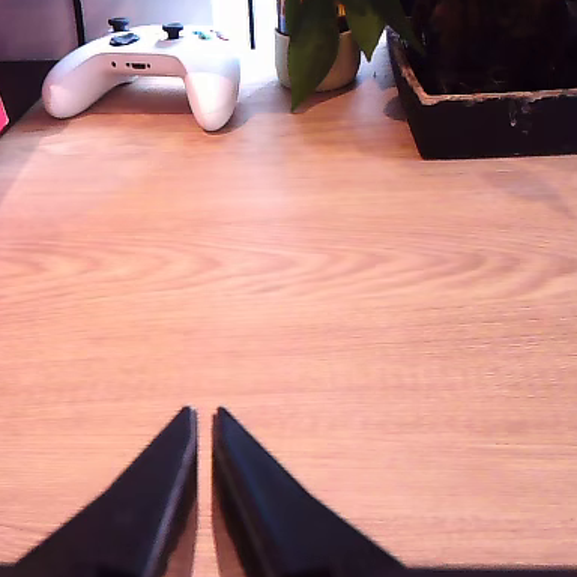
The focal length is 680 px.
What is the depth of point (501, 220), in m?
0.367
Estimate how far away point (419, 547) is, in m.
0.229
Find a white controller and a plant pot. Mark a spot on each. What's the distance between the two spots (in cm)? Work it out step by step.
White controller: at (194, 54), depth ≈ 49.1 cm
Plant pot: at (568, 119), depth ≈ 39.6 cm
Offset in the image plane ≈ 22.6 cm
Depth offset = 49.1 - 39.6 = 9.5 cm
Distance = √(offset in the image plane² + depth offset²) = √(22.6² + 9.5²) = 24.5 cm
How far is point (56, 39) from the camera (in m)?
0.617
